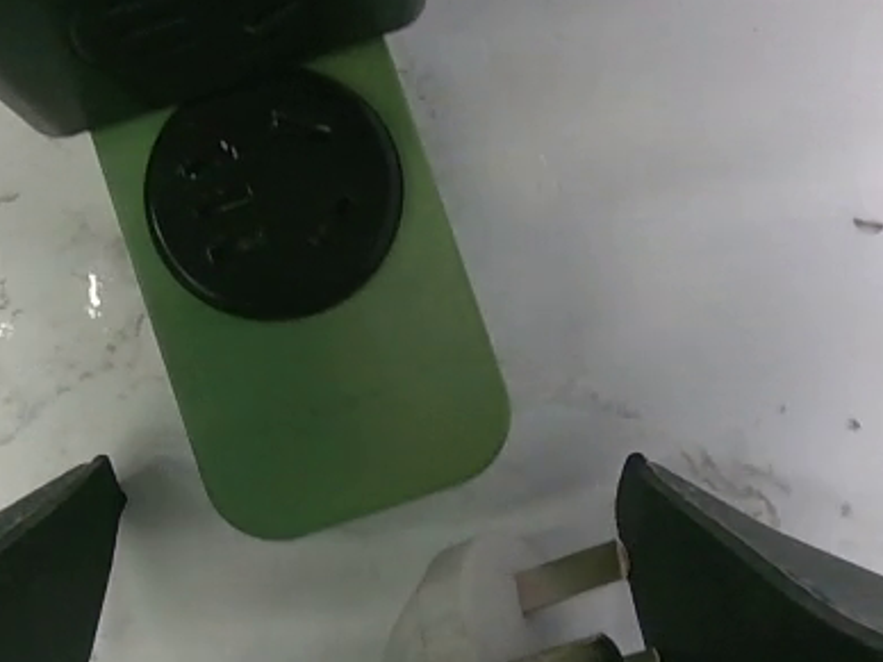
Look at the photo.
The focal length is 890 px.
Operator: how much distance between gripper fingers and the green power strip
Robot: 0.027 meters
